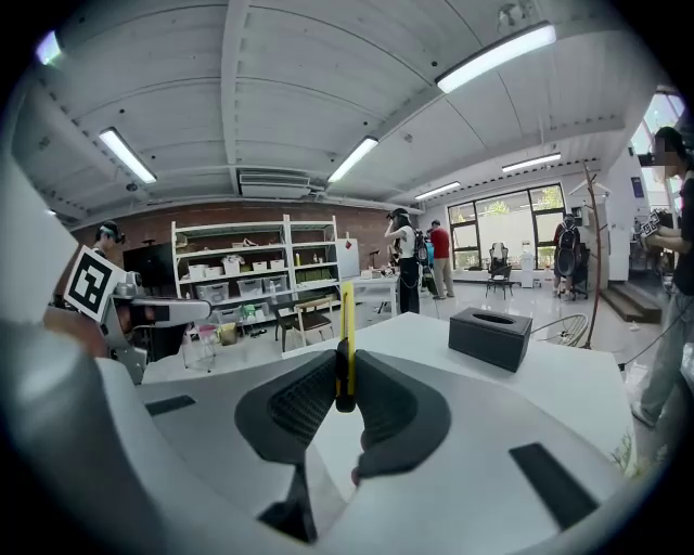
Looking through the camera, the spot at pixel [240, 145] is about 1.8 m away.
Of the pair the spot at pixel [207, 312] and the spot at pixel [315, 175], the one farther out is the spot at pixel [315, 175].
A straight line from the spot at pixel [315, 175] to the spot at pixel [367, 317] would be 3.0 m long.
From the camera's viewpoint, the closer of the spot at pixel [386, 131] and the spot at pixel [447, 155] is the spot at pixel [386, 131].
